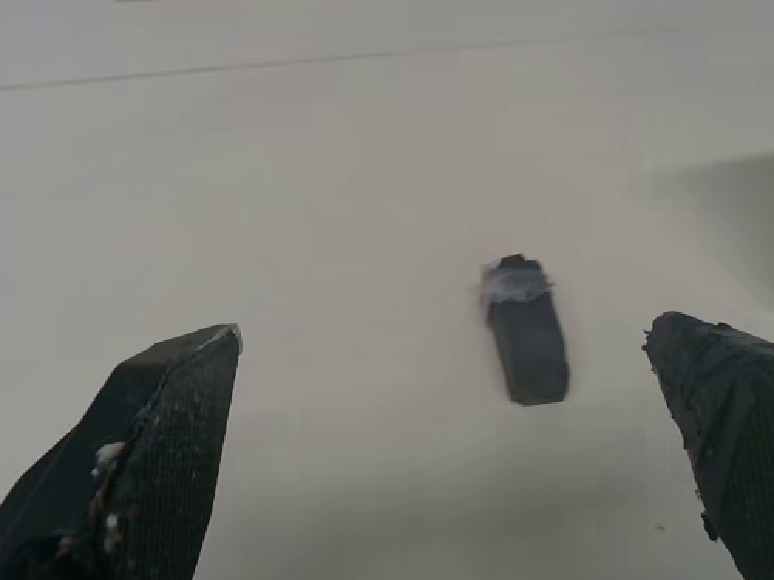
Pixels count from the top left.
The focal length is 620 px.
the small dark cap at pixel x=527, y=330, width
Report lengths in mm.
18 millimeters
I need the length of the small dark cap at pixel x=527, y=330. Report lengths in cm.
4.2 centimeters
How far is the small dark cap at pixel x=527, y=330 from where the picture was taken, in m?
0.157 meters
